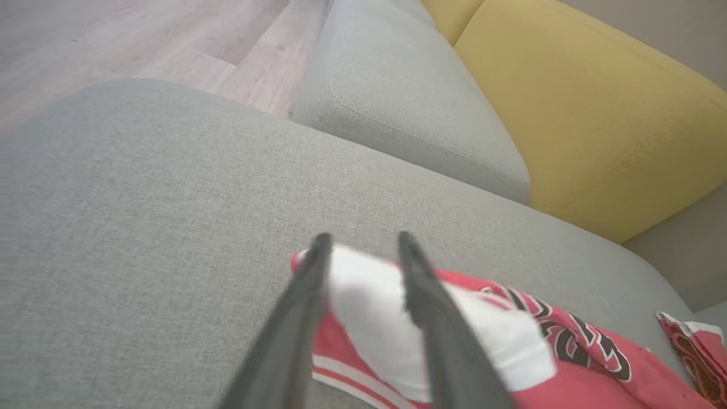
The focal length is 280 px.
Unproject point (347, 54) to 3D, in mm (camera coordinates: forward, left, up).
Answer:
(633, 31, 320)

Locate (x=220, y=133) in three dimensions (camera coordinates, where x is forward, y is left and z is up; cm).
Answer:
(28.5, 14.5, 6.3)

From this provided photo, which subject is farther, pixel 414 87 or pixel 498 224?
pixel 414 87

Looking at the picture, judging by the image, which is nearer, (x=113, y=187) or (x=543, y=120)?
(x=113, y=187)

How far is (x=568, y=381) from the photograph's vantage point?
8.44 inches

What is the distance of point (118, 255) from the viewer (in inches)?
6.88

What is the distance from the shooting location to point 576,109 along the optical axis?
65.7 centimetres

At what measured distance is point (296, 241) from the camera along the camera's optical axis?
0.230m

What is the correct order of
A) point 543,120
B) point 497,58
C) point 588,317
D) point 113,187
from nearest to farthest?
point 113,187 → point 588,317 → point 543,120 → point 497,58

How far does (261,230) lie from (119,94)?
0.216m

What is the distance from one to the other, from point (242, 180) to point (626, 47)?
0.892 m

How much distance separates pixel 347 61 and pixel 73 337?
61.2 centimetres

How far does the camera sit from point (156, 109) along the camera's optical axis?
0.274m

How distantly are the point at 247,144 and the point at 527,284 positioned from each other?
342mm

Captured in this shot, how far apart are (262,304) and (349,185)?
0.154 meters

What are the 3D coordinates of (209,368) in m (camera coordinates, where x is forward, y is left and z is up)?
(0.155, 0.087, -0.099)

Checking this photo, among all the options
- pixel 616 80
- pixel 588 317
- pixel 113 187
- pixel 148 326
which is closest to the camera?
pixel 148 326

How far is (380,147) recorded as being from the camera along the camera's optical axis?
54.2cm

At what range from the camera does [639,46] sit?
615mm

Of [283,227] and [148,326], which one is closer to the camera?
[148,326]

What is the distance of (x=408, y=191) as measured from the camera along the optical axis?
34.3 cm

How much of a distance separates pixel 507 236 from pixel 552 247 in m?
0.092

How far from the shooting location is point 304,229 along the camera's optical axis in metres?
0.240
